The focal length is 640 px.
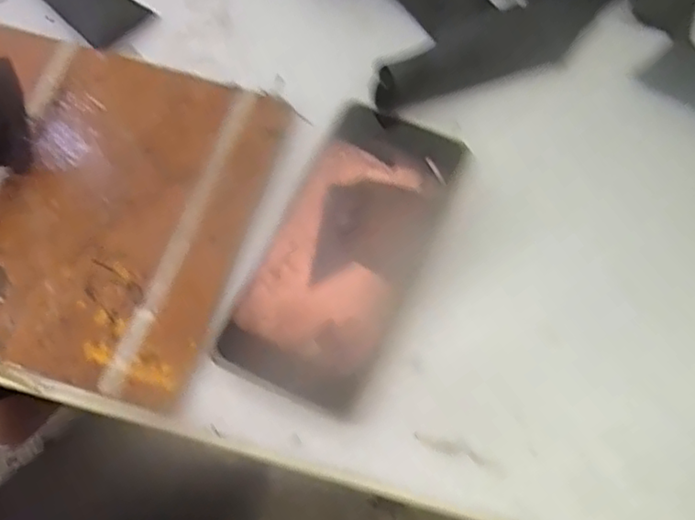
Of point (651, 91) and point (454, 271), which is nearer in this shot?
point (454, 271)

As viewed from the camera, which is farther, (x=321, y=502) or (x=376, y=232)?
(x=321, y=502)

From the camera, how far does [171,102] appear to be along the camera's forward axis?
0.355m

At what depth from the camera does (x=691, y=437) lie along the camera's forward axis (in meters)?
0.308

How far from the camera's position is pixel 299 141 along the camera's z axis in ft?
1.152

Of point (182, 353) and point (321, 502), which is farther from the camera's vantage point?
point (321, 502)

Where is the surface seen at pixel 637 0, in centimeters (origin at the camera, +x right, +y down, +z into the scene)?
(17.5, -15.7, 38.5)

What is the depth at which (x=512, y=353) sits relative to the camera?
318 millimetres

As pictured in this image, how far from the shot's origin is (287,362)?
1.000ft

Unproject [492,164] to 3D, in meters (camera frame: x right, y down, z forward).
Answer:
(0.079, -0.052, 0.346)

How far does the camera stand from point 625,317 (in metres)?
0.329

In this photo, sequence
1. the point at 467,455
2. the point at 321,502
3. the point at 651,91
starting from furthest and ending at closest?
the point at 321,502
the point at 651,91
the point at 467,455

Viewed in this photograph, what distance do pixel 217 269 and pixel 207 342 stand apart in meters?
0.038

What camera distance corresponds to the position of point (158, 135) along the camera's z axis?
0.347 m

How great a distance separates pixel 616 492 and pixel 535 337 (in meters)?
0.079

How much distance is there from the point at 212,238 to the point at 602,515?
22.7cm

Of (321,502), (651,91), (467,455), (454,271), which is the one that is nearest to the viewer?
(467,455)

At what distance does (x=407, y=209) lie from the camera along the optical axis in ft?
1.094

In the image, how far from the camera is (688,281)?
13.21 inches

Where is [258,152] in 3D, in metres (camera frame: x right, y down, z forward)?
(-0.048, -0.058, 0.345)

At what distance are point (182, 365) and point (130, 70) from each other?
0.176 metres

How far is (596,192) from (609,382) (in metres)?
0.103

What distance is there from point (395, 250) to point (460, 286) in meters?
0.038
